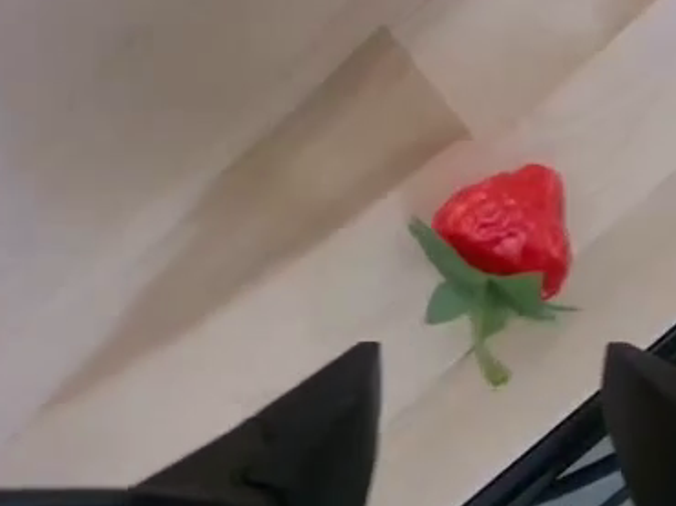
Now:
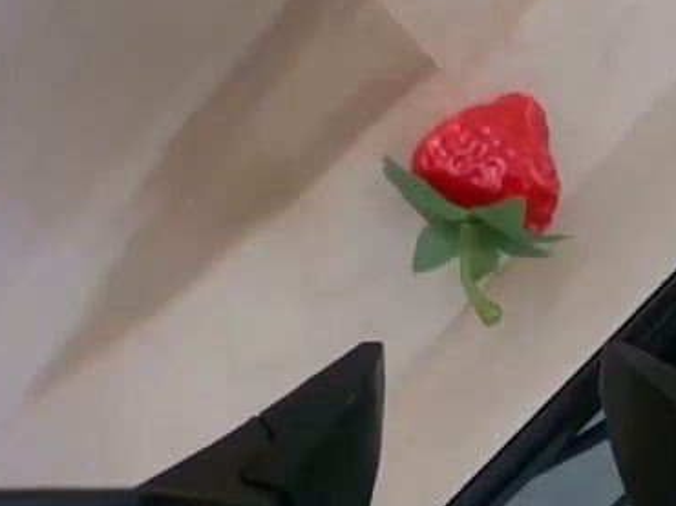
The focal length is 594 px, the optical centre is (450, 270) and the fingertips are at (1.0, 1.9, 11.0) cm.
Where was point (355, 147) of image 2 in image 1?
[383, 198]
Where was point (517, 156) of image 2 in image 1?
[537, 228]
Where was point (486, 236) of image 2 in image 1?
[499, 297]
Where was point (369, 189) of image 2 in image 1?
[393, 239]
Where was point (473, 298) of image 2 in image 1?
[481, 355]
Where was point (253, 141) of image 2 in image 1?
[288, 188]
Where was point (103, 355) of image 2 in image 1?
[120, 374]
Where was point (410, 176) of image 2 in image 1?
[434, 236]
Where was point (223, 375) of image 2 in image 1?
[229, 404]
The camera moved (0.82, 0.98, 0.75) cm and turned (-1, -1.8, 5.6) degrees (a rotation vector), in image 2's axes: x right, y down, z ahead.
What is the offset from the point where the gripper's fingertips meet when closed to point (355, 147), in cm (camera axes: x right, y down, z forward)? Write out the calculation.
Match in image 1: (383, 198)
Lens distortion: small
Corrected for the turn = (383, 198) rotated by (1, 1.8, -5.6) degrees = (394, 194)
Shift in y = 194 - 147 = 47 px
Pixels from centre = 194 - 270 = -76 px
Depth = (focal length × move down - pixels from centre × move ahead) / shift = (594 × 0.98 - (-76) × 0.75) / 47 = (582.12 - (-57)) / 47 = 639.12 / 47 = 13.6 cm
Right of the camera = (x - centre x) × depth / focal length = (355 - 450) × 13.6 / 594 = -2.2 cm
Down from the camera = (y - centre y) × depth / focal length = (147 - 270) × 13.6 / 594 = -2.8 cm
Offset = (right, down, depth) - fingertips = (-2.2, -2.8, 13.6) - (1.0, 1.9, 11.0) = (-3.2, -4.7, 2.6) cm
Would the fingertips close on that exact spot? no
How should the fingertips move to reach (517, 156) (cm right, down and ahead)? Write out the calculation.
Match in image 1: (537, 228)
Lens distortion: small
Corrected for the turn = (537, 228) rotated by (1, 1.8, -5.6) degrees = (551, 208)
Shift in y = 208 - 156 = 52 px
Pixels from centre = 208 - 270 = -62 px
Depth = (focal length × move down - pixels from centre × move ahead) / shift = (594 × 0.98 - (-62) × 0.75) / 52 = (582.12 - (-46.5)) / 52 = 628.62 / 52 = 12.1 cm
Right of the camera = (x - centre x) × depth / focal length = (517 - 450) × 12.1 / 594 = 1.4 cm
Down from the camera = (y - centre y) × depth / focal length = (156 - 270) × 12.1 / 594 = -2.3 cm
Offset = (right, down, depth) - fingertips = (1.4, -2.3, 12.1) - (1.0, 1.9, 11.0) = (0.4, -4.2, 1.1) cm
Would the fingertips close on that exact spot? no
